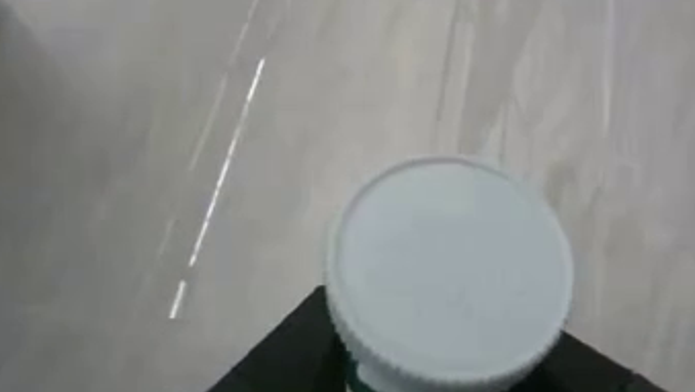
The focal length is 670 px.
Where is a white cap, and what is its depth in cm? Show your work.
Position in the image: (450, 280)
Opposite edges: (393, 167), (503, 389)
Size in pixels = sqrt((503 - 393)^2 + (389 - 167)^2) = 248 px
Actual size: about 3.0 cm
Distance from the camera = focal length * actual size / size in pixels = 670 * 3.0 / 248 = 8.1 cm
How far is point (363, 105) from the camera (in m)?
0.163
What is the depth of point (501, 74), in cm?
17.1
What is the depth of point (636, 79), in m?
0.174
